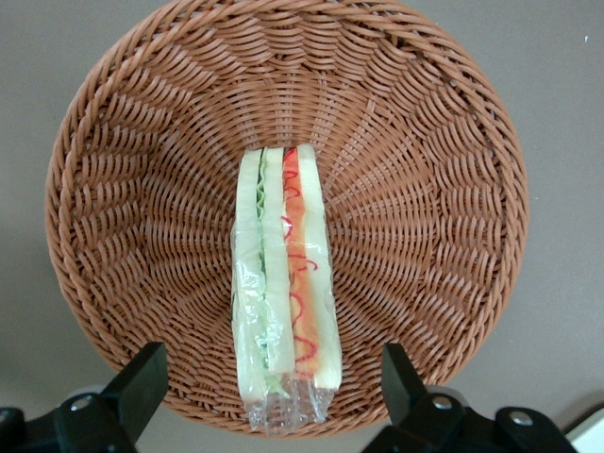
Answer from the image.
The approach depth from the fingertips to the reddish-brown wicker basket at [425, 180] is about eleven centimetres.
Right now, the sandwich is three centimetres from the gripper tips.
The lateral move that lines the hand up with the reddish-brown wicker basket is ten centimetres to the right.
